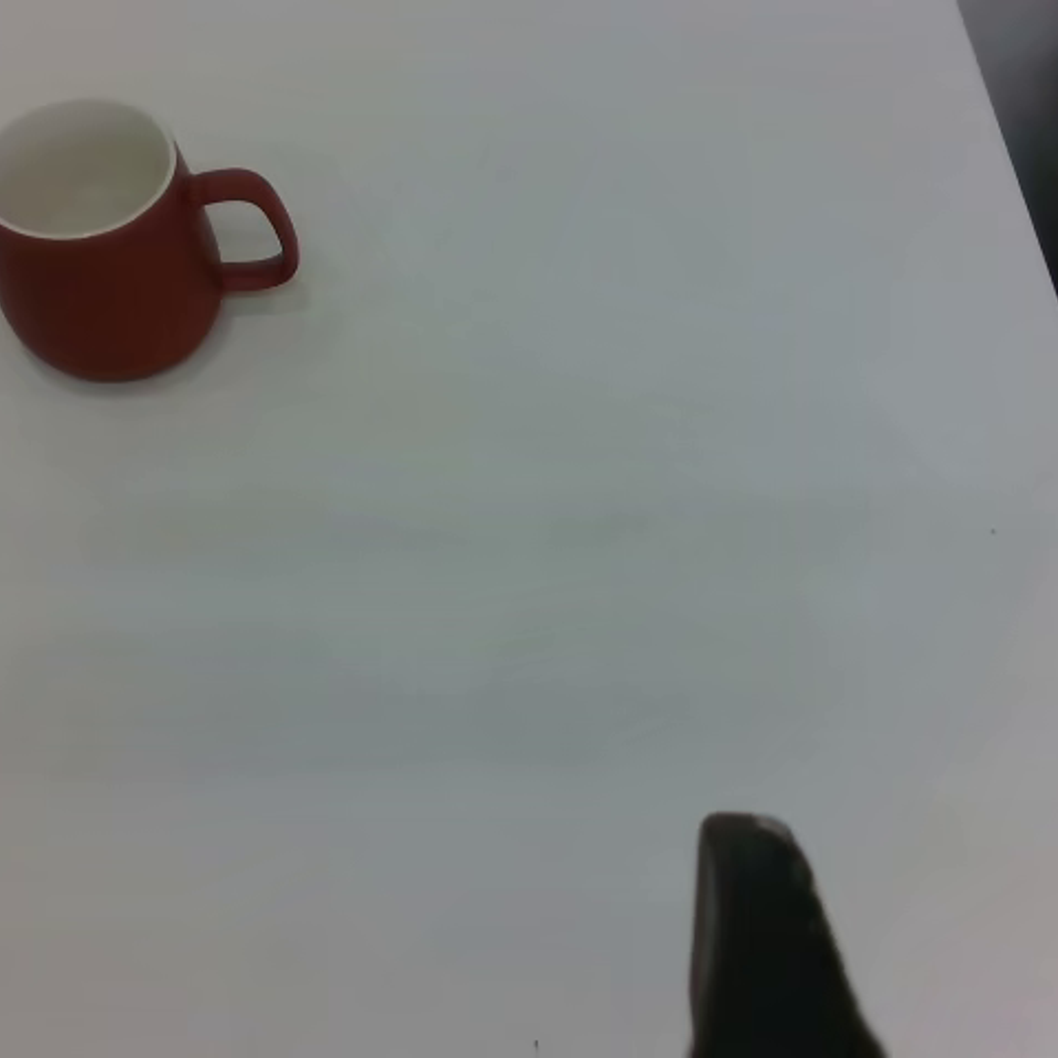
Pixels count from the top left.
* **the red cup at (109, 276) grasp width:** 90 millimeters
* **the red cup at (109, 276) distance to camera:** 497 millimeters
